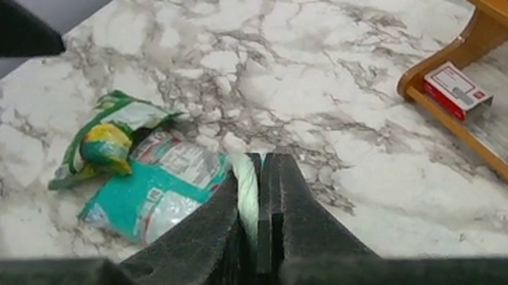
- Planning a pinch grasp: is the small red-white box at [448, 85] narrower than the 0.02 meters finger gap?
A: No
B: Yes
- A: No
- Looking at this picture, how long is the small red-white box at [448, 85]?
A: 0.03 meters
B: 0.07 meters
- B: 0.07 meters
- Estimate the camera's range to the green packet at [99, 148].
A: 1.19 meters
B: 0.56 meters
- B: 0.56 meters
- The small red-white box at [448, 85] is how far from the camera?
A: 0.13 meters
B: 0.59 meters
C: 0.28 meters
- B: 0.59 meters
